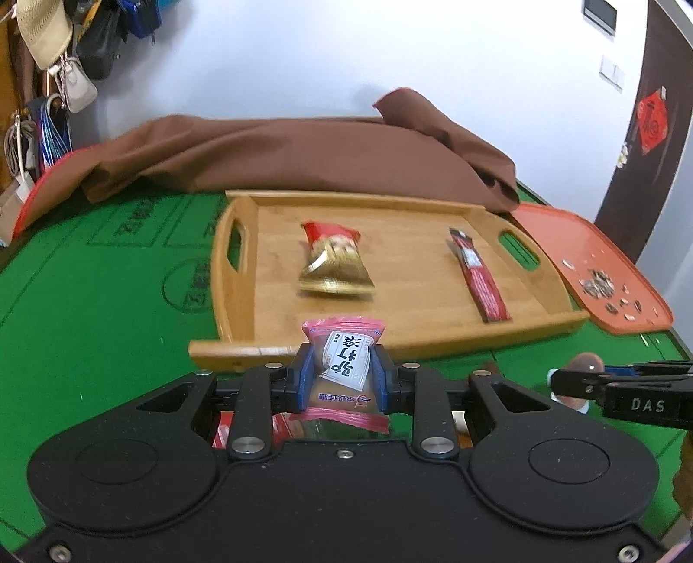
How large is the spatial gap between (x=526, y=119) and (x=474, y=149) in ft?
1.846

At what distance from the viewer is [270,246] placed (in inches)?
12.73

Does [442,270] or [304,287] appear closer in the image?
[304,287]

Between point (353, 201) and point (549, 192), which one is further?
point (549, 192)

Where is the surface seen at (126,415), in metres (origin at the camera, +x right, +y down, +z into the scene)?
(-0.054, 0.035, 0.060)

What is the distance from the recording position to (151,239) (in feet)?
1.054

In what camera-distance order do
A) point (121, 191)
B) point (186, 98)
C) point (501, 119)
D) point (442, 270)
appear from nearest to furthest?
point (442, 270)
point (121, 191)
point (186, 98)
point (501, 119)

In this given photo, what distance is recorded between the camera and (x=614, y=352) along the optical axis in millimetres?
272

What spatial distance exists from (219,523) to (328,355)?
0.104 metres

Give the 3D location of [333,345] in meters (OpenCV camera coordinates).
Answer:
(-0.005, 0.033, 0.144)

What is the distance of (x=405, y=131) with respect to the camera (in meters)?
0.581

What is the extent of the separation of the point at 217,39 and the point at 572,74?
120.4cm

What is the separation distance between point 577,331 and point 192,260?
42.7 cm

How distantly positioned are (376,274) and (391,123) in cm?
53.2

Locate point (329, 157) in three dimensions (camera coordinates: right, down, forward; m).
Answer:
(-0.023, -0.168, 0.448)

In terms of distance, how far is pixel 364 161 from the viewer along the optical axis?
1.533 ft

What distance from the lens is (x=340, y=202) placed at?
1.348 feet

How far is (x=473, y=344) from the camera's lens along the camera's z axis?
0.796 feet

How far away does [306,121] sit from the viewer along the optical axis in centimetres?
47.5

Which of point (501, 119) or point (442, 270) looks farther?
point (501, 119)

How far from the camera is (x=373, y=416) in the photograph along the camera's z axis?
0.129 metres

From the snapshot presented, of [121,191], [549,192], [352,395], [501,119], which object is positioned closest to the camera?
[352,395]

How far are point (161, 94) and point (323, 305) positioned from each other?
3.013 feet
